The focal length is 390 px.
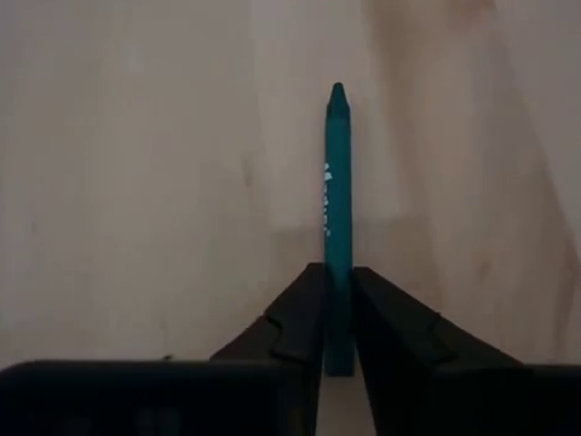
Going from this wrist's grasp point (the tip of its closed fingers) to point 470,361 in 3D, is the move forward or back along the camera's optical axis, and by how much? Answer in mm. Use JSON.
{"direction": "back", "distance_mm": 51}

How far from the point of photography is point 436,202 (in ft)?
0.378

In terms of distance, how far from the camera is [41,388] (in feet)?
0.115

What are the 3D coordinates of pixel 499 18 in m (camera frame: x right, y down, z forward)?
(0.074, -0.071, 0.135)

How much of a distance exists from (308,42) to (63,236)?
0.312 ft

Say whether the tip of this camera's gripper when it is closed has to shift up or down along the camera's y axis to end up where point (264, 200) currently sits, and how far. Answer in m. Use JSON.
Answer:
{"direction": "up", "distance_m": 0.025}

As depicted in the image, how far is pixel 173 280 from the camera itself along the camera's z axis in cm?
10.7

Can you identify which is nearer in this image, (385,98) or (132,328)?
(132,328)

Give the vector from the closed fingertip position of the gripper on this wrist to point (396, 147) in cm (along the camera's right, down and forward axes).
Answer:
(1.8, -4.2, 1.1)

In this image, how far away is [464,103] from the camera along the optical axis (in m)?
0.125

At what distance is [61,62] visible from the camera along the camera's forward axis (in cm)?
12.5

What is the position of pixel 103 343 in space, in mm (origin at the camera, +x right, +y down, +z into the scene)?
(-48, 32, 103)

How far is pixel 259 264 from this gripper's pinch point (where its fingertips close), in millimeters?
25

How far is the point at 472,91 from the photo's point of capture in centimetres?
12.6

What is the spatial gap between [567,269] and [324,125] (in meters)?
0.084

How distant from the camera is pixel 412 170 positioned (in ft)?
0.387

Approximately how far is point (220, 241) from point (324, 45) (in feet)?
0.241

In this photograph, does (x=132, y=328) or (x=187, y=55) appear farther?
(x=187, y=55)

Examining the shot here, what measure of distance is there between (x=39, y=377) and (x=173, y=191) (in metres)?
0.083

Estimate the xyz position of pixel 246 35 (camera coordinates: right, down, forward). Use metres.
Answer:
(-0.014, -0.060, 0.130)

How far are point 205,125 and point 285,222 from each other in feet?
0.128

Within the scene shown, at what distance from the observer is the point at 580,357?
0.104 meters

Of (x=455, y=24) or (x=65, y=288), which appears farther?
(x=455, y=24)

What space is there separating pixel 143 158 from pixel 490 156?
0.106m

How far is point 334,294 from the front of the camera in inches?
4.03
